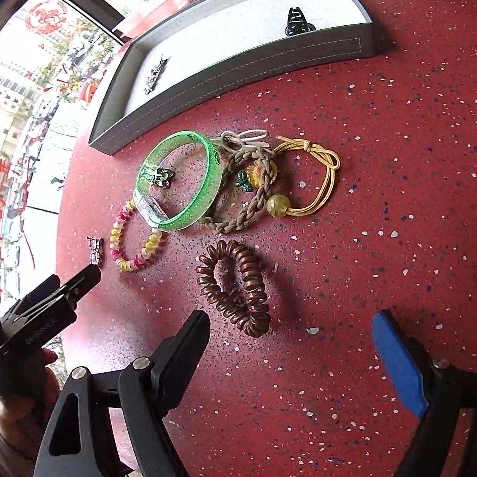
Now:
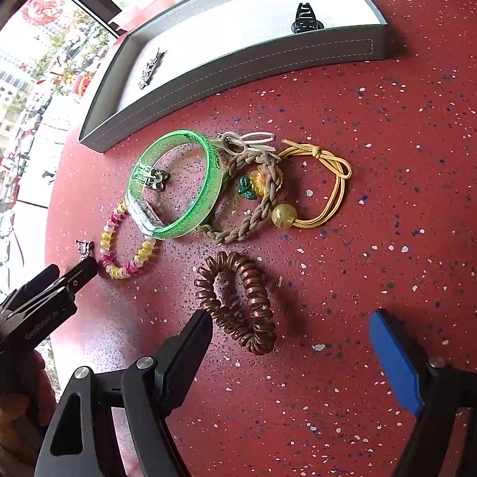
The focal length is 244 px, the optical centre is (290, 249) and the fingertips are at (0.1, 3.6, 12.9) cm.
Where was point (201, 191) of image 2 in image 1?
[202, 185]
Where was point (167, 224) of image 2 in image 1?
[171, 216]
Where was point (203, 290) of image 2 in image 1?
[205, 277]
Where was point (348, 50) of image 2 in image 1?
[338, 50]
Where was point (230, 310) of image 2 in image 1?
[230, 295]
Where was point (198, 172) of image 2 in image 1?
[200, 169]
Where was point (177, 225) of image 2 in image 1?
[180, 217]
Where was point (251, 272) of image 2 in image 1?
[248, 258]
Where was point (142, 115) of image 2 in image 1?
[148, 119]
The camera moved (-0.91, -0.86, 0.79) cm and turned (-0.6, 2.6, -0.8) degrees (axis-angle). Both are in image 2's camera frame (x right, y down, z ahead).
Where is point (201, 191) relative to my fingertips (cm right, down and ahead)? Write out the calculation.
In image 1: (202, 185)
Lens distortion: small
With the camera's turn undone = (202, 185) rotated by (0.6, -2.6, 0.8) degrees = (190, 180)
Parallax in x = 190 - 201 = -11 px
Pixels from centre = 190 - 290 = -100 px
Depth = (focal length · move right - pixels from centre · move ahead) / parallax = (244 · (-0.91) - (-100) · 0.79) / (-11) = (-222.04 - (-79)) / (-11) = -143.04 / (-11) = 13.0 cm
Right of the camera ≈ -5.0 cm
Down from the camera ≈ -3.3 cm
From the fingertips = (right, down, depth) - fingertips = (-5.0, -3.3, 13.0) - (0.1, 3.6, 12.9) = (-5.1, -6.9, 0.1) cm
Is that point where the fingertips would close? no
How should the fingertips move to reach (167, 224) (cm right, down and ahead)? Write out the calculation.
In image 1: (171, 216)
Lens distortion: too large to triangulate
Depth ≈ 15.2 cm
Right of the camera ≈ -8.4 cm
Down from the camera ≈ -1.8 cm
From the fingertips = (right, down, depth) - fingertips = (-8.4, -1.8, 15.2) - (0.1, 3.6, 12.9) = (-8.5, -5.4, 2.3) cm
Is that point where the fingertips would close? no
